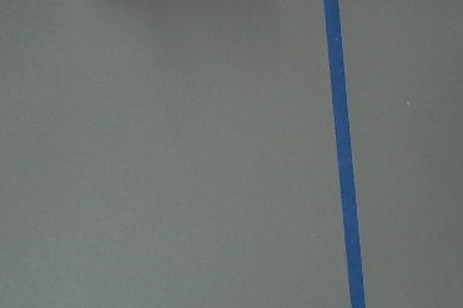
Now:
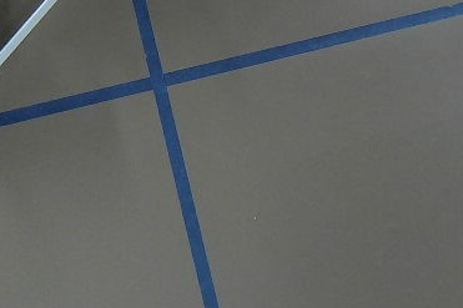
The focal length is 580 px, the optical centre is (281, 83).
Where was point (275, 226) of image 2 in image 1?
[428, 115]
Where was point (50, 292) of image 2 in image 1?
[186, 140]
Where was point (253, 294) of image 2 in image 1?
[393, 181]
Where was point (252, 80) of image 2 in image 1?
out of view
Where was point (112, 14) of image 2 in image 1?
out of view
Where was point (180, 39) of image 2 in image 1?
out of view
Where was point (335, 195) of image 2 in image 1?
out of view
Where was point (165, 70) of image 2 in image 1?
out of view
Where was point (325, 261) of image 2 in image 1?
out of view
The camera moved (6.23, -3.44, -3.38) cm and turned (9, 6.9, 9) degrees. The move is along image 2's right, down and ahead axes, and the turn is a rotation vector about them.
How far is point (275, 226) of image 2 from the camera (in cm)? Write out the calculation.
In image 1: (428, 115)
Lens distortion: small
With the camera's turn undone = (428, 115) rotated by (-9, -6.9, -9) degrees = (368, 188)
Parallax in x = 368 - 275 = 93 px
Pixels from centre = 368 - 281 = 87 px
Depth = (focal length · move right - pixels from centre · move ahead) / parallax = (580 · 6.23 - 87 · (-3.38)) / 93 = (3613.4 - (-294.06)) / 93 = 3907.46 / 93 = 42.0 cm
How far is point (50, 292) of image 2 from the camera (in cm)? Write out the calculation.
In image 1: (186, 140)
Lens distortion: small
With the camera's turn undone = (186, 140) rotated by (-9, -6.9, -9) degrees = (127, 258)
Parallax in x = 127 - 50 = 77 px
Pixels from centre = 127 - 281 = -154 px
Depth = (focal length · move right - pixels from centre · move ahead) / parallax = (580 · 6.23 - (-154) · (-3.38)) / 77 = (3613.4 - 520.52) / 77 = 3092.88 / 77 = 40.2 cm
